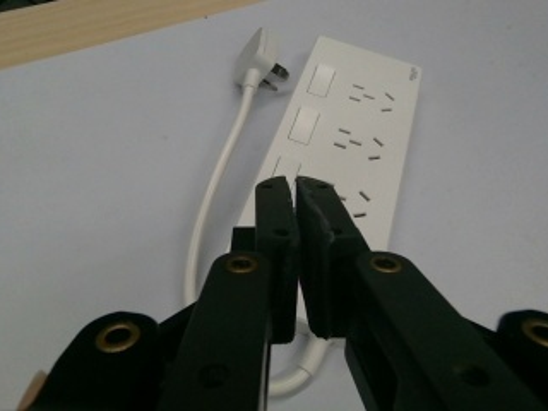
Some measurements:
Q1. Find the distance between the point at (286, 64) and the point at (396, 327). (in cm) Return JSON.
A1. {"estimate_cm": 28.3}

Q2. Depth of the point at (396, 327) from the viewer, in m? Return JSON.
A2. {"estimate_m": 0.059}

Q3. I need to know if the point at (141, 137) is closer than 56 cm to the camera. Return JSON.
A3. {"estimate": true}

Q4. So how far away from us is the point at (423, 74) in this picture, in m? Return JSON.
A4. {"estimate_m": 0.317}

